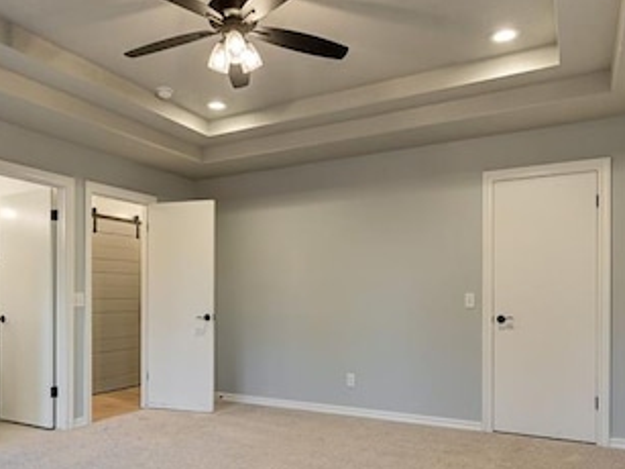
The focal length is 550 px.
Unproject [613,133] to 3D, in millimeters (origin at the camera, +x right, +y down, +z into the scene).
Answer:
(2188, -705, 4317)

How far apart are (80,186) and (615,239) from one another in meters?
4.26

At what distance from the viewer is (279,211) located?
5.58 meters

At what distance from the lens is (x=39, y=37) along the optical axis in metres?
3.33

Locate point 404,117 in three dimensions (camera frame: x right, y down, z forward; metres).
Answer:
(0.69, -0.88, 4.45)

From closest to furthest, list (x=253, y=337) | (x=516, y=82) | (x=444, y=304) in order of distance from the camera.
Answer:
(x=516, y=82) < (x=444, y=304) < (x=253, y=337)

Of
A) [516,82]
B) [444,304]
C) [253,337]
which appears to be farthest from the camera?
[253,337]

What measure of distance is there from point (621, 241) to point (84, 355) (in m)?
4.35

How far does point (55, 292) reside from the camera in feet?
14.5

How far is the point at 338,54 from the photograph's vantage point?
9.48 feet

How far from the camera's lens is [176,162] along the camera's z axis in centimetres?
528

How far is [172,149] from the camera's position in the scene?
4994 millimetres

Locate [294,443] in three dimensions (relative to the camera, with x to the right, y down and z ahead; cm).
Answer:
(-15, 158, 395)

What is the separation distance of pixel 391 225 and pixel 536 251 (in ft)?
3.98

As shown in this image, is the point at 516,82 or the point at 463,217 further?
the point at 463,217

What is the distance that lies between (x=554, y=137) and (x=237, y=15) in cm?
286

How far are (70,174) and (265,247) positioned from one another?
200cm

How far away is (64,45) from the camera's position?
136 inches

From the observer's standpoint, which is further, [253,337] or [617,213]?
[253,337]

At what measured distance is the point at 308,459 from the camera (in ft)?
11.7

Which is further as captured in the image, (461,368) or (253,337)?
(253,337)

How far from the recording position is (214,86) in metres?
4.19

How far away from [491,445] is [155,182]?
3.90 meters
